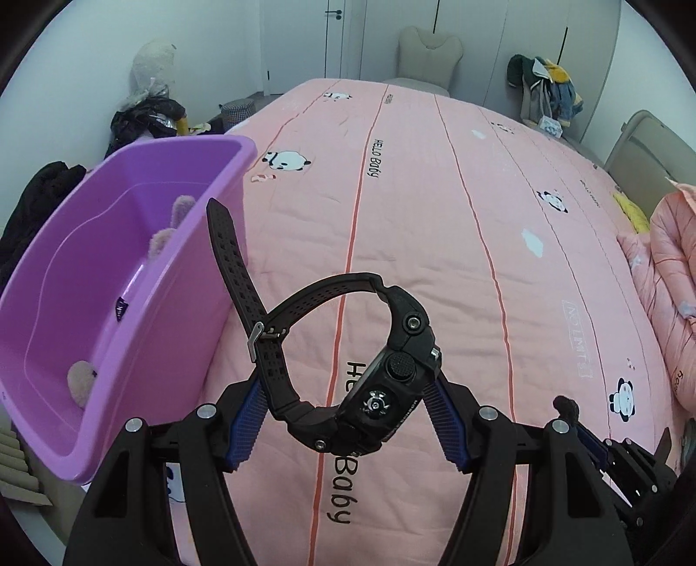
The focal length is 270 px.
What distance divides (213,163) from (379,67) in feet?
6.651

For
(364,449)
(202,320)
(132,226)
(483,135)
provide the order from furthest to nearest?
(483,135) → (132,226) → (202,320) → (364,449)

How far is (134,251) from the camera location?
32.9 cm

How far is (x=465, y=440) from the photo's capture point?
6.6 centimetres

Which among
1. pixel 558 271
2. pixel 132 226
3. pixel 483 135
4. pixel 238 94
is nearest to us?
pixel 132 226

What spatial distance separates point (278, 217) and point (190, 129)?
1830 mm

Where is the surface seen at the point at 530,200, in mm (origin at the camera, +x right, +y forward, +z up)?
(498, 578, 250)

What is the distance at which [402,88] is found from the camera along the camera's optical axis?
3.497ft

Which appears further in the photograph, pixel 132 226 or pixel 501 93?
pixel 501 93

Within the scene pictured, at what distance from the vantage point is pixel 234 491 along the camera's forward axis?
8.18 inches

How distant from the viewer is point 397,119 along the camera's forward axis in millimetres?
758

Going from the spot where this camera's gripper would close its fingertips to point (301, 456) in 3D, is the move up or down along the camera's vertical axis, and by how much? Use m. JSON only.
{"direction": "down", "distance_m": 0.144}

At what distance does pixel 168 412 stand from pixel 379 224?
0.412m

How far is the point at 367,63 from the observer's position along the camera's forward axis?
1495 millimetres

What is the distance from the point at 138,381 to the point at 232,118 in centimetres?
198.4

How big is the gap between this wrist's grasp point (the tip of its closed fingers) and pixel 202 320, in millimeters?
190

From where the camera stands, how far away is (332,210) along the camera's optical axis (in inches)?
18.05

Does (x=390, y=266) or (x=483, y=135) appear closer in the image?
(x=390, y=266)

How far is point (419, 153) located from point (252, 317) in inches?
26.84

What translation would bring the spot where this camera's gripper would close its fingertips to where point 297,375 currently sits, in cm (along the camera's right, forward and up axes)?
(-6.0, 16.9, -6.4)

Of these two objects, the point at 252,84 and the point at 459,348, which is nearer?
the point at 459,348

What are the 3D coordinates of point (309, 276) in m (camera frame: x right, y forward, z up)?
(-0.055, 0.377, 0.021)

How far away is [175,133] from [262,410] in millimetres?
1612

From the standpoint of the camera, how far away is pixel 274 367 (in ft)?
0.319

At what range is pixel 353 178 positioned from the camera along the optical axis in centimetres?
52.3

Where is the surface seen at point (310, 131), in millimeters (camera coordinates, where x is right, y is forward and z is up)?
(-106, 639, 440)

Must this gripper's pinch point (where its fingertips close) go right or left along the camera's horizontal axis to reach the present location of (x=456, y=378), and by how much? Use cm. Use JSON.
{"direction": "right", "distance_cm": 13.9}
